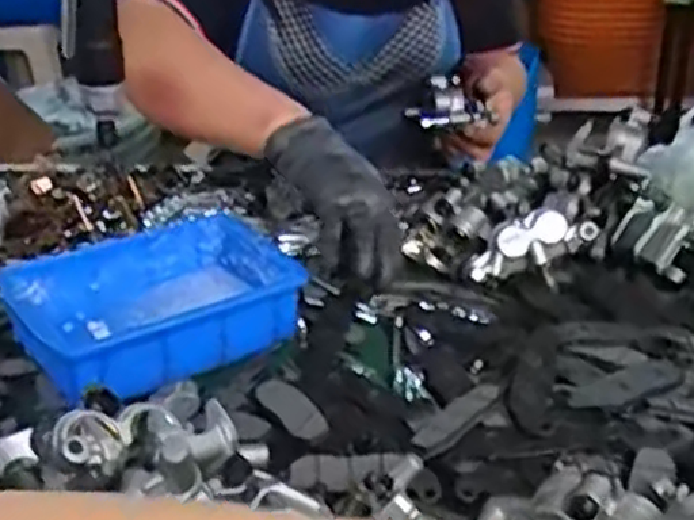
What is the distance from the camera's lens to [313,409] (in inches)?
23.13

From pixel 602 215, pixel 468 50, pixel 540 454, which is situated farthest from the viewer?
pixel 468 50

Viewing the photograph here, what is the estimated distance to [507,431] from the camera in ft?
1.901

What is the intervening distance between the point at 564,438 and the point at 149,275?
368 mm

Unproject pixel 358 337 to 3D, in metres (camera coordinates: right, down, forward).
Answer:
(0.009, 0.061, 0.718)

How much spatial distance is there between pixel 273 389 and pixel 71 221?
41.6 centimetres

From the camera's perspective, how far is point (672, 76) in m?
2.729

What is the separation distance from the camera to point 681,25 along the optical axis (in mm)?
2658

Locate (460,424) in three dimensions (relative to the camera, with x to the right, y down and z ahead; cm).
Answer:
(7.2, 10.5, 58.3)

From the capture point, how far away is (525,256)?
2.435 ft

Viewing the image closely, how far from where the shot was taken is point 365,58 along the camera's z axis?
983mm

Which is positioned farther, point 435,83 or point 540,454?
point 435,83

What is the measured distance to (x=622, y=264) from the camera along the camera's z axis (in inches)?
30.13

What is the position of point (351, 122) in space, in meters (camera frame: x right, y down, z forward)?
(0.005, -0.149, 0.995)

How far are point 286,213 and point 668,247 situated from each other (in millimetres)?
365

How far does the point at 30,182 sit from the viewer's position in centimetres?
102.5

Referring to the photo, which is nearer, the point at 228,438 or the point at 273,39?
the point at 228,438

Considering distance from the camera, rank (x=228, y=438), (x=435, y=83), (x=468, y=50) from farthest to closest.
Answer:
(x=468, y=50) → (x=435, y=83) → (x=228, y=438)

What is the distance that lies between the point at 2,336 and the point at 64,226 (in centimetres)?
20.1

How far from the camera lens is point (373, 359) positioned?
69.5 centimetres

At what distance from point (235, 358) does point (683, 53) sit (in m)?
2.380

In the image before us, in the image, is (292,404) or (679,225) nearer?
(292,404)

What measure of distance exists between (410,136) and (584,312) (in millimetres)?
371
